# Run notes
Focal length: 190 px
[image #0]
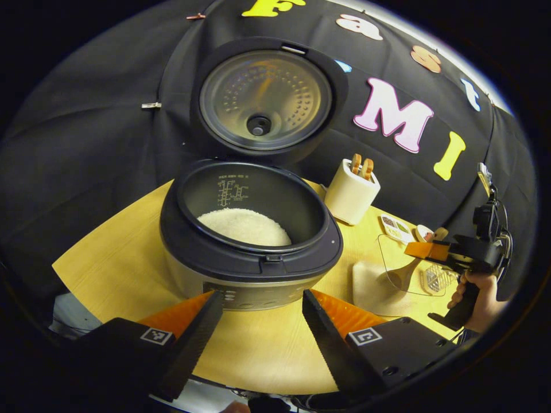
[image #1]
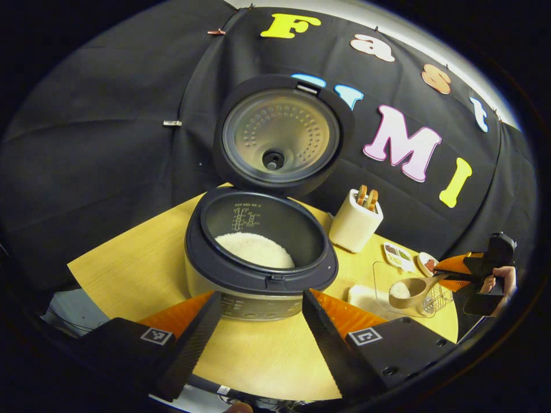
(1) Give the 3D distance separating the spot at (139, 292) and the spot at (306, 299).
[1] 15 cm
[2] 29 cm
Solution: 2
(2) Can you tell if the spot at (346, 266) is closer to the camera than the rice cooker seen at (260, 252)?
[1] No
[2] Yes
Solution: 1
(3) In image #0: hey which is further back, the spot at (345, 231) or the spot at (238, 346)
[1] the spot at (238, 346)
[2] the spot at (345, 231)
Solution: 2
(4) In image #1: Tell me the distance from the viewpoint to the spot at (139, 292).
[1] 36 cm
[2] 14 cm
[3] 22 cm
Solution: 3
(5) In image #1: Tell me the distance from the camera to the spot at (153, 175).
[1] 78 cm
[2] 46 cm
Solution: 1
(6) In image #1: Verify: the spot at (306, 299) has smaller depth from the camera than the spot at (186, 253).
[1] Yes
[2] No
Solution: 1
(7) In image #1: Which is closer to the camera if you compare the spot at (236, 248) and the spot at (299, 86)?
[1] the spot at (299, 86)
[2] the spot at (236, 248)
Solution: 1
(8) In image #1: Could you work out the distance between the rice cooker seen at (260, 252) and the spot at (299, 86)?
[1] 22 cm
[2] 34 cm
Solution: 2
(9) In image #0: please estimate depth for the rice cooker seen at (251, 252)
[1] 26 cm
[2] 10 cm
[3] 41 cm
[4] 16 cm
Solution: 4
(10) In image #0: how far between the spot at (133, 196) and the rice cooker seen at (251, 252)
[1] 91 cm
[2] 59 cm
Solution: 1
